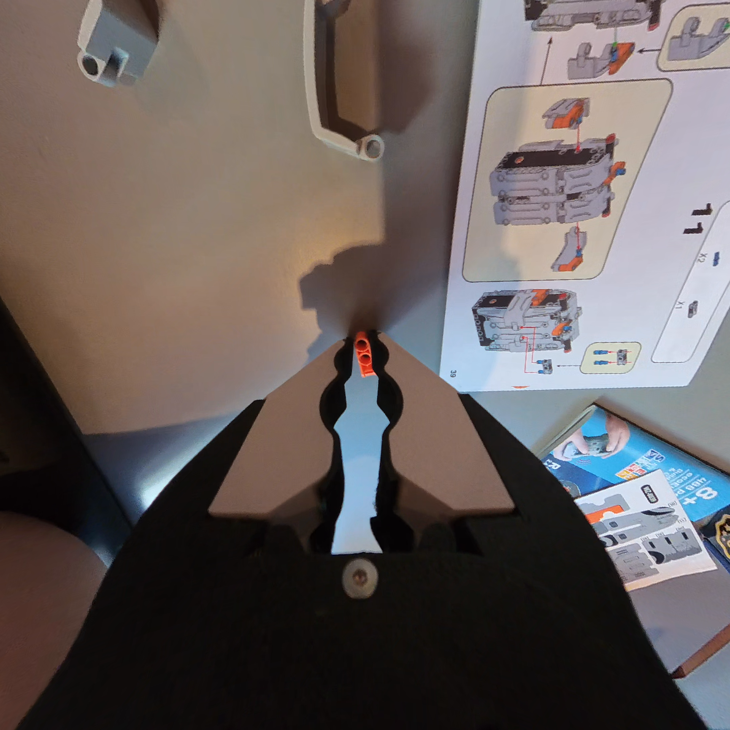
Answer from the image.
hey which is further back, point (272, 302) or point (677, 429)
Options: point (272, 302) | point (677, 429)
point (677, 429)
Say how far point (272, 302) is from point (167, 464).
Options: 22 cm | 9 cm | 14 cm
14 cm
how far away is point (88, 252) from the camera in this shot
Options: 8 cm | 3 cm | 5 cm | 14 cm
14 cm
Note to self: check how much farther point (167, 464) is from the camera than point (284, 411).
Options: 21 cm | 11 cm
11 cm
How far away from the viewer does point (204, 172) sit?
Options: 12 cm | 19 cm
12 cm
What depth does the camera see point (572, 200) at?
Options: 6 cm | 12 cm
12 cm
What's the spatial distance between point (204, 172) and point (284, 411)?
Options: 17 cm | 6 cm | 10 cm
10 cm
